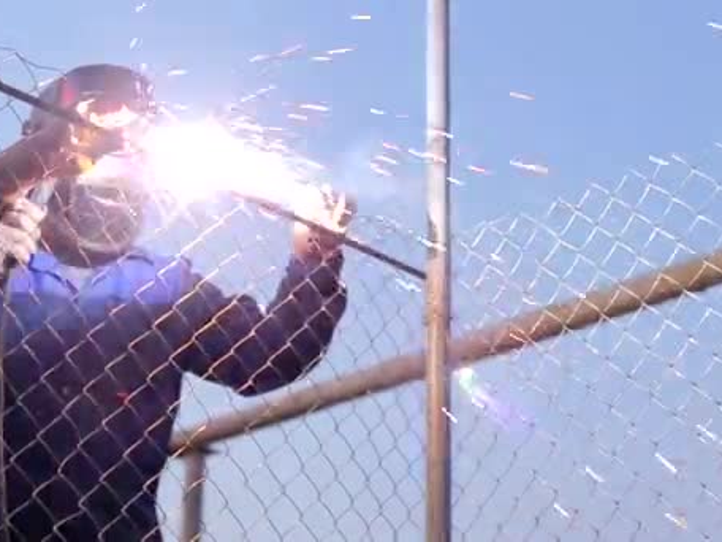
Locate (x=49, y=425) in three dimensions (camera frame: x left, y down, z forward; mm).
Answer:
(512, 254, 2373)

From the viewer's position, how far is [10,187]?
89.9 inches

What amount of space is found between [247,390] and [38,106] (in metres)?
0.75

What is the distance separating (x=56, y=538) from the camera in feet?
7.63

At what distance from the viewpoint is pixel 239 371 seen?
8.85 ft

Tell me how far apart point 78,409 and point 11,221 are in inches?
13.7

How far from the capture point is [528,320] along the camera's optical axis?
2743mm

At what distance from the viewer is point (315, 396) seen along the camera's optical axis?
8.93ft

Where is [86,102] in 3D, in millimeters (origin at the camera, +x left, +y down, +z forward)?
(457, -281, 2402)

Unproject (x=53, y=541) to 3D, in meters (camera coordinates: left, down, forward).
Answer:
(0.50, 0.44, 2.33)

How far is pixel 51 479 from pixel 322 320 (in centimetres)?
59

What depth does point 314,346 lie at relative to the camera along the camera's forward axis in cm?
267

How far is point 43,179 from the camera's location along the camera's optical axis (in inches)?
91.7

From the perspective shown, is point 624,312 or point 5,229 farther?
point 624,312

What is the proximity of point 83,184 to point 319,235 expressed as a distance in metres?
0.44

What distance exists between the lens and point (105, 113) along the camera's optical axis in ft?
7.99

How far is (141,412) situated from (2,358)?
0.94 ft

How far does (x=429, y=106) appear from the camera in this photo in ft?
8.81

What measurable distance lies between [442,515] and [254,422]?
488mm
